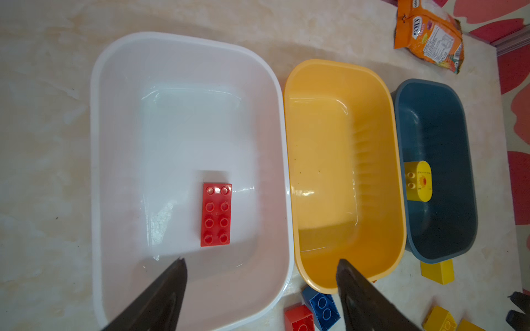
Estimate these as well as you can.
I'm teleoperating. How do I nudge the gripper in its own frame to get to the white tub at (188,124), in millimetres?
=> left by 84 millimetres / up by 25 millimetres / forward by 157 millimetres
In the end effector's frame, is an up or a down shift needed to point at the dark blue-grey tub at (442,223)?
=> down
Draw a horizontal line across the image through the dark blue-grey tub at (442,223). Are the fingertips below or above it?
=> below
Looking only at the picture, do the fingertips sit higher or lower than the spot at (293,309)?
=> higher
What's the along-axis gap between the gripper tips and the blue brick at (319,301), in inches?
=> approximately 3.1 inches
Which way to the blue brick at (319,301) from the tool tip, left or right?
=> right
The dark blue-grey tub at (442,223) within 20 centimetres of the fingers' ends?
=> no
